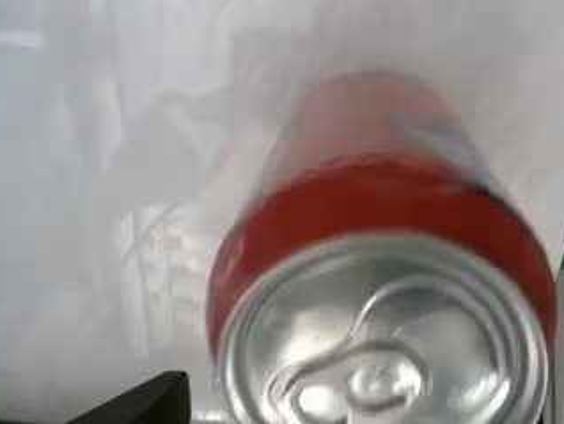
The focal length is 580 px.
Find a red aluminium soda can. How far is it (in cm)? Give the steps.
Location: (380, 318)
Opposite edges: (212, 275), (555, 304)
Size in the image = √((555 − 212)² + (304 − 275)²) = 344 px
Real size ≈ 6.3 cm
Depth = focal length × real size ÷ size in the image = 580 × 6.3 ÷ 344 = 10.6 cm
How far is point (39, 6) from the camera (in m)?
0.187
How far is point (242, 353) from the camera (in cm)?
9.9
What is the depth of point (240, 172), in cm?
21.3
